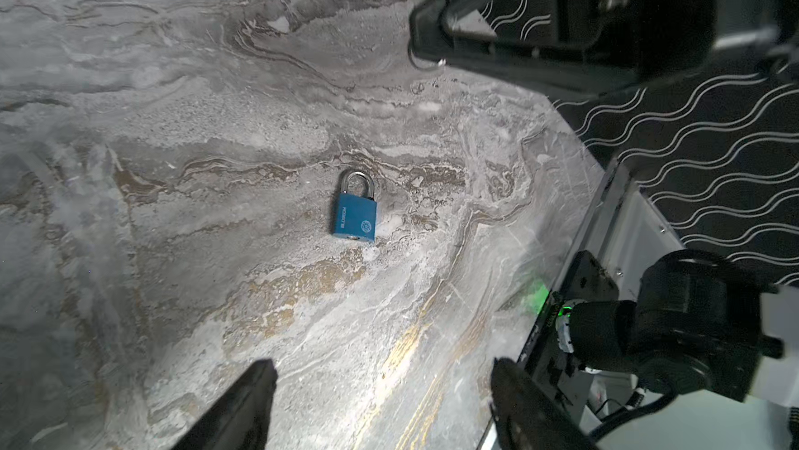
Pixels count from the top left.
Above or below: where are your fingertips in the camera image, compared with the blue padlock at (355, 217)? Below
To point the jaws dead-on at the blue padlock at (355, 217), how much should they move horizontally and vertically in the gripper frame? Left 0.9 inches, down 1.6 inches
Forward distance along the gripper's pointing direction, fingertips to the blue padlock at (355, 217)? Roughly 6.8 inches
